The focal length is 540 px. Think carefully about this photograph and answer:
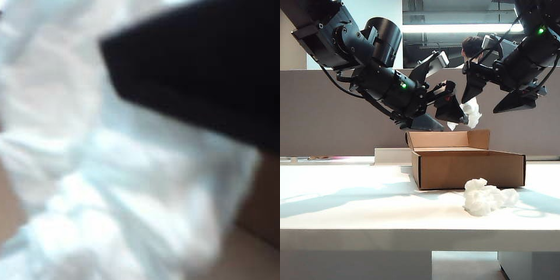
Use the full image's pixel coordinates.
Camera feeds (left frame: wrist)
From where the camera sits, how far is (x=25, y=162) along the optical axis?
5.14 inches

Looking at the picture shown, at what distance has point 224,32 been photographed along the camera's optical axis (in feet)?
0.246

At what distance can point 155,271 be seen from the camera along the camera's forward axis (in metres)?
0.123

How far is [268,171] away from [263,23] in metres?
0.171

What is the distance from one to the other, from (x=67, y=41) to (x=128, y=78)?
4.4cm

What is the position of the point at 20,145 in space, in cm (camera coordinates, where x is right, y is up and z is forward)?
(-2.7, -0.1, 13.0)

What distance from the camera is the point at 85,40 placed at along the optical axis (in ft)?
0.410

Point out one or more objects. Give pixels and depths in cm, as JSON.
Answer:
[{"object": "paper ball", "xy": [103, 195], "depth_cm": 12.4}]

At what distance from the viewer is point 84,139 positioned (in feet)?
0.415

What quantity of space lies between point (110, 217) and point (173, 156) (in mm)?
22

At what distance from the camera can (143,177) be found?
0.390 feet

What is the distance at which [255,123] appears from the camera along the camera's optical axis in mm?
77

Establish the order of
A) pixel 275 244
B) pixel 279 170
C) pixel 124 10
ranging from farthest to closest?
pixel 275 244
pixel 279 170
pixel 124 10

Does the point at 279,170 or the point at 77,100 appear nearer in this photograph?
the point at 77,100

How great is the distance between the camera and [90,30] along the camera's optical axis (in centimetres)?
12.4

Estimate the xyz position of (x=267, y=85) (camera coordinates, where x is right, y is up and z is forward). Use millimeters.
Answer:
(18, 8, 74)

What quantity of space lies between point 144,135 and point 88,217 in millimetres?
24
